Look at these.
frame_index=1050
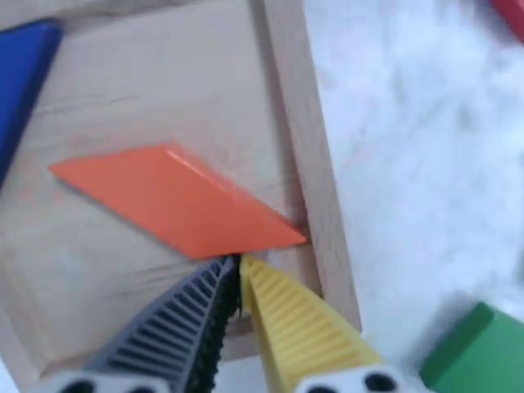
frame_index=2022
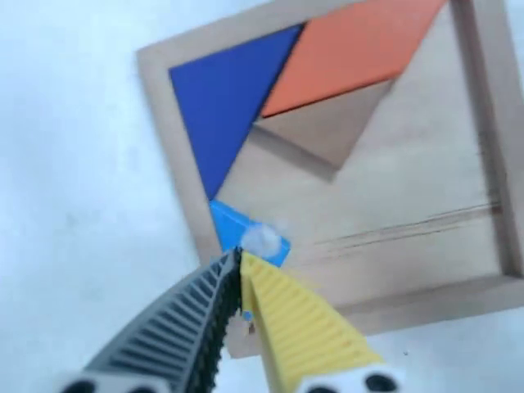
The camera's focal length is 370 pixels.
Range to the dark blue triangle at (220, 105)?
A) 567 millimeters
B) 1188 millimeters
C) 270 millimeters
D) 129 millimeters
D
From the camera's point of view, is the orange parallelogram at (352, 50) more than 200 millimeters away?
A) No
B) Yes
A
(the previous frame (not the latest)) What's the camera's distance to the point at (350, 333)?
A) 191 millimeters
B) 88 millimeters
B
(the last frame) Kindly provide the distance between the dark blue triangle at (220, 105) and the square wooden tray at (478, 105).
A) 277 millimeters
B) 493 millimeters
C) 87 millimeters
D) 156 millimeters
C
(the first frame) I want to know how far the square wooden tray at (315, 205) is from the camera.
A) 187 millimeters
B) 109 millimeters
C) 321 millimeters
B
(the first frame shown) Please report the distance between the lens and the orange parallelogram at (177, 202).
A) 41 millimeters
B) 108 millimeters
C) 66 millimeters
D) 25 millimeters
B
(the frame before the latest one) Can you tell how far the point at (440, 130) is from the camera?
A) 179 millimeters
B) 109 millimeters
B
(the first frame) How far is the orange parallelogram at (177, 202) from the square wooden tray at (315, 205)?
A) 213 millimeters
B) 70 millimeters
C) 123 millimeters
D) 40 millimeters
D
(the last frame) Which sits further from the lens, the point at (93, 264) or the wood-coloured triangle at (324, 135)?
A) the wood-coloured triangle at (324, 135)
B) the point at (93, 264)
B
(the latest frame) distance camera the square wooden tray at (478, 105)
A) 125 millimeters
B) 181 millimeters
A
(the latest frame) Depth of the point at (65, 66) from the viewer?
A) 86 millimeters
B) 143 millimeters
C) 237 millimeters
B
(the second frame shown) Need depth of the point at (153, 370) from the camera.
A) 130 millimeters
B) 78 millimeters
B
